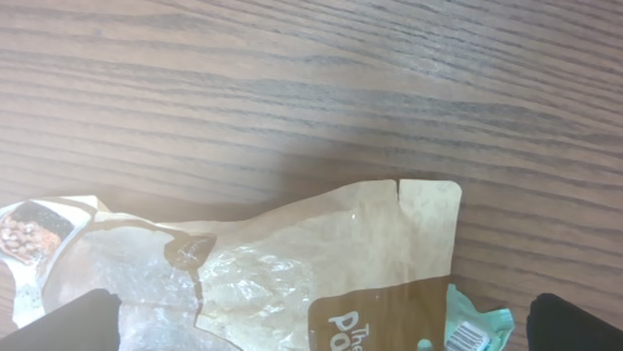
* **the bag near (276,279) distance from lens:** 159 mm
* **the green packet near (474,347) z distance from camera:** 185 mm
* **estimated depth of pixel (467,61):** 176 mm
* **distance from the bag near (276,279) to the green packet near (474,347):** 101 mm
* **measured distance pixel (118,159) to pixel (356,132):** 120 mm
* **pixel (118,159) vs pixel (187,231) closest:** pixel (187,231)
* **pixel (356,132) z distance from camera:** 189 mm
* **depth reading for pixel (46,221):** 199 mm
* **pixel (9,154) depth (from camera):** 215 mm
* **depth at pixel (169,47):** 193 mm
